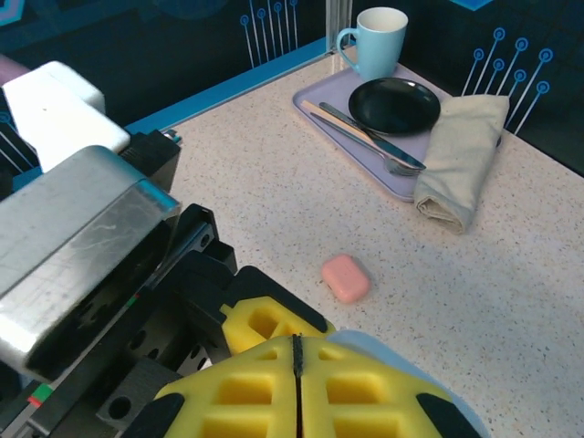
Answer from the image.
more distant: the tray at column 315, row 104 or the pink case at column 346, row 278: the tray
required jaw opening for the pink case at column 346, row 278: 5 centimetres
